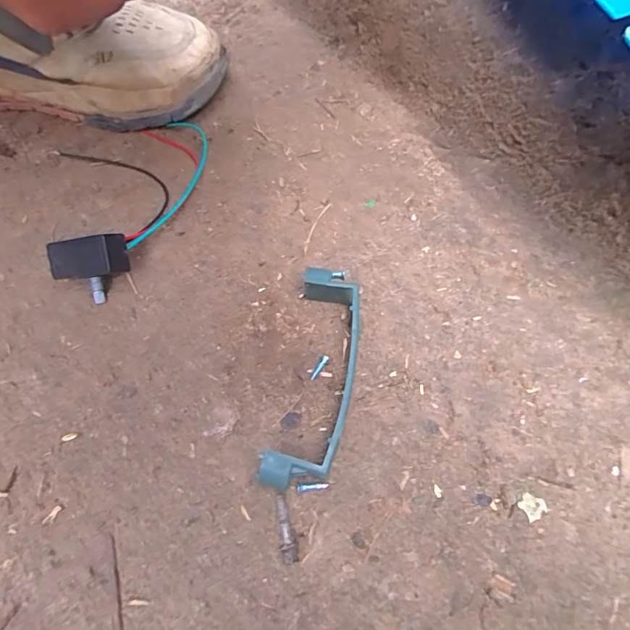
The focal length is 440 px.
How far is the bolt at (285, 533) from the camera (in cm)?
20.8
